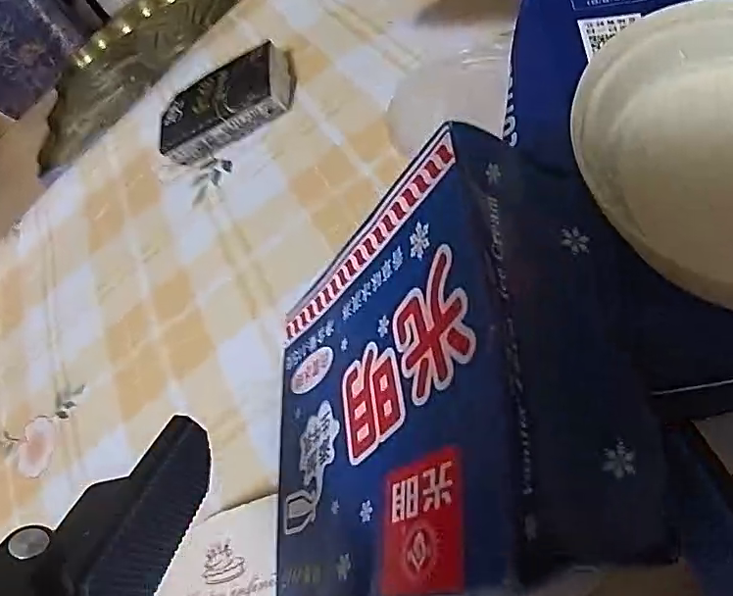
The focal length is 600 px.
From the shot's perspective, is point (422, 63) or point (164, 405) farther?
point (422, 63)

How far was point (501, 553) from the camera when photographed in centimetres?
7.3

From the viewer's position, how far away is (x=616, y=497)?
0.08m

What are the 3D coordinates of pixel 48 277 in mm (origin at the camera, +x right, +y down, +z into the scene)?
(-172, -8, 294)

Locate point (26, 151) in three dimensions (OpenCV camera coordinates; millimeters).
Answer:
(-313, -126, 476)

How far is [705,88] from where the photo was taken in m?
0.12

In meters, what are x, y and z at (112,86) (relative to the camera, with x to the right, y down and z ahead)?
(-0.214, -0.169, 0.446)

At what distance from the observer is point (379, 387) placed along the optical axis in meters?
0.11

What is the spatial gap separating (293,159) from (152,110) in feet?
0.44

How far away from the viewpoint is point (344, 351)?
0.387 feet

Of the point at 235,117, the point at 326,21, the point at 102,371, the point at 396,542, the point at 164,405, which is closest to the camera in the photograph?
the point at 396,542

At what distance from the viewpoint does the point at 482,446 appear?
82mm

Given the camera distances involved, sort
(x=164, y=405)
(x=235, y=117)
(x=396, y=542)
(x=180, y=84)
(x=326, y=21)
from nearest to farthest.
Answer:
(x=396, y=542), (x=164, y=405), (x=235, y=117), (x=326, y=21), (x=180, y=84)

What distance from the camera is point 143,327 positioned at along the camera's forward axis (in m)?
0.24

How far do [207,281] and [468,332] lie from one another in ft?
0.55

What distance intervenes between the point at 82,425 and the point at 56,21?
1.452ft

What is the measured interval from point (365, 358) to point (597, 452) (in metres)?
0.04

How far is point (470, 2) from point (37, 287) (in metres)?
0.27

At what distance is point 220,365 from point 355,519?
12.0cm

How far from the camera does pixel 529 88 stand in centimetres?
15.7

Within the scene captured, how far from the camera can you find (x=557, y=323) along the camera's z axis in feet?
0.31

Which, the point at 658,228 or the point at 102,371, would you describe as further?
the point at 102,371

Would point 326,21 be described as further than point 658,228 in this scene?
Yes
